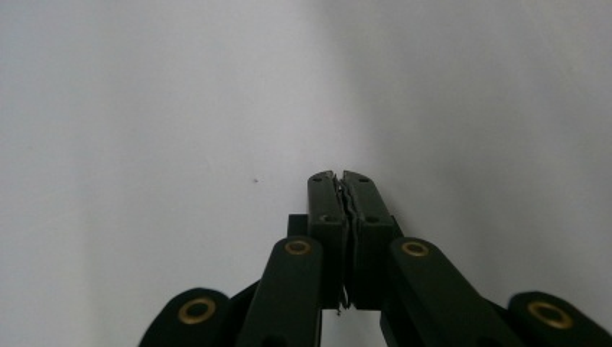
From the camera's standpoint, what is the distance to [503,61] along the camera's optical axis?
0.398 feet

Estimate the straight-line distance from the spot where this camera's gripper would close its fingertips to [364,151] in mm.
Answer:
21

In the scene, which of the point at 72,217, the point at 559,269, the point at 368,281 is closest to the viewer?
the point at 368,281

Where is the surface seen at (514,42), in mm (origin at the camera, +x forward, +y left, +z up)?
(123, -83, 52)

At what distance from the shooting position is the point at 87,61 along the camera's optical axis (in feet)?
0.46

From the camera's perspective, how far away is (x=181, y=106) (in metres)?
0.13

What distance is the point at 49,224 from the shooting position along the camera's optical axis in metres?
0.12

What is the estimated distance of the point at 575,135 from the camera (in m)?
0.11

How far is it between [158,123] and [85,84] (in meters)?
0.04

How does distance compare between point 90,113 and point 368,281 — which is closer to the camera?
point 368,281

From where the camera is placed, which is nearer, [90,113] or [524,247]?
[524,247]

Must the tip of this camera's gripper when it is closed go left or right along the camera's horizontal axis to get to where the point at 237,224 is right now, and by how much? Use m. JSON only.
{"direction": "left", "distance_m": 0.034}

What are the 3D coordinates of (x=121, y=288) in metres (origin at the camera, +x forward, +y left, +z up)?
(0.113, 0.067, -0.042)

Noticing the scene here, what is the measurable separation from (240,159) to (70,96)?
0.08 metres

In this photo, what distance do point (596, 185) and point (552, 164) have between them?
0.01 m

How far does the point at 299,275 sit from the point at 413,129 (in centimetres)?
7.9

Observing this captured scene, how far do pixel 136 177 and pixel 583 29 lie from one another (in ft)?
0.60

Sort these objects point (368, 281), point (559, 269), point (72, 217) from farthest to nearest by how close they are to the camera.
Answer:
point (72, 217), point (559, 269), point (368, 281)

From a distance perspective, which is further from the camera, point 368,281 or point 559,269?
point 559,269

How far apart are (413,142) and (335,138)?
0.095 feet

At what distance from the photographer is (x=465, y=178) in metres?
0.11

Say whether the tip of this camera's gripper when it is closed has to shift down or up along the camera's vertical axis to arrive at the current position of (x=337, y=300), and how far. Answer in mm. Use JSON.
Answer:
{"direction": "down", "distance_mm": 25}

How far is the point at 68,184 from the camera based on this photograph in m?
0.13

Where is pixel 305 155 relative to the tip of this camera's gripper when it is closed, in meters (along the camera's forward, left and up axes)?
(0.007, 0.009, 0.013)

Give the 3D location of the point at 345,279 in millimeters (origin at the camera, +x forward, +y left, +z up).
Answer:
(81, -10, -28)

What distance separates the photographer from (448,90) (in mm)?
121

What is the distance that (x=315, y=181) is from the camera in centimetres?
11.5
